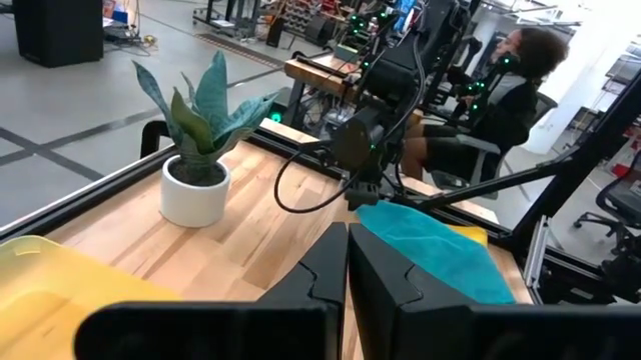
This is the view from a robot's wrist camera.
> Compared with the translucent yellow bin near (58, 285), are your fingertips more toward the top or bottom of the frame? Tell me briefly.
The fingertips are nearer the top of the frame than the translucent yellow bin near (58, 285).
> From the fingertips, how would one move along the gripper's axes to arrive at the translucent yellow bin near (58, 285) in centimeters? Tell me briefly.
29.8 cm left, 16.8 cm down and 19.2 cm forward to reach the translucent yellow bin near (58, 285).
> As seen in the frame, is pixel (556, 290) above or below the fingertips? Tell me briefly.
In the frame, pixel (556, 290) is below the fingertips.
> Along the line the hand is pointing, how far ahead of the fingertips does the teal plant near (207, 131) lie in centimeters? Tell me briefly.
It's 31.5 cm.
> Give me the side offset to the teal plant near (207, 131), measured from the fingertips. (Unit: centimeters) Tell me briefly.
Roughly 15.9 cm left.
